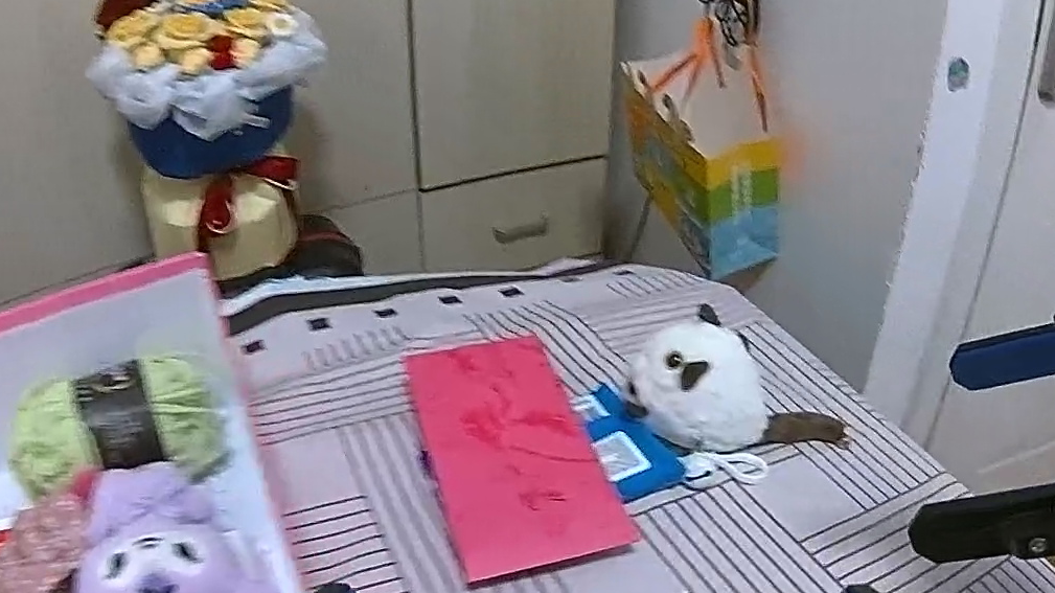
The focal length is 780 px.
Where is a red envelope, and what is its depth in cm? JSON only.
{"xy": [520, 457], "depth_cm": 42.0}
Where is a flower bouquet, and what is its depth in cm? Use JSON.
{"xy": [206, 81], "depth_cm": 67.2}
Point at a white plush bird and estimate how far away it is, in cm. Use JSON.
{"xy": [697, 400], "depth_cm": 43.7}
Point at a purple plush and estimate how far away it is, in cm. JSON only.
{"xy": [159, 577], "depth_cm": 28.3}
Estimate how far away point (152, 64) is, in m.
0.649
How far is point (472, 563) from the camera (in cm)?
36.9
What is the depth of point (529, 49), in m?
1.126
